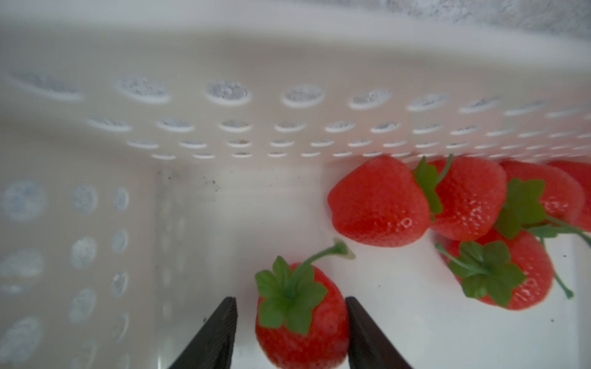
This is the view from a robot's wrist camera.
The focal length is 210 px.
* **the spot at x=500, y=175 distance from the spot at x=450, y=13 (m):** 0.111
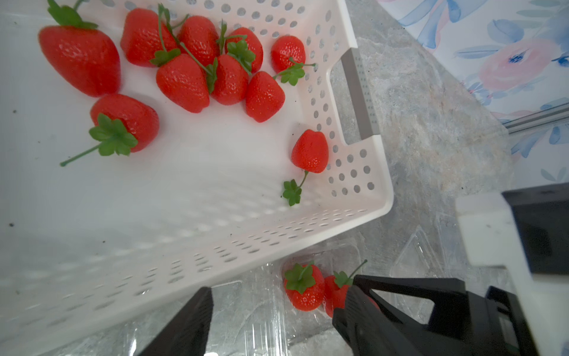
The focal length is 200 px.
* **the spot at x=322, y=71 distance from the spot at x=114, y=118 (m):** 0.190
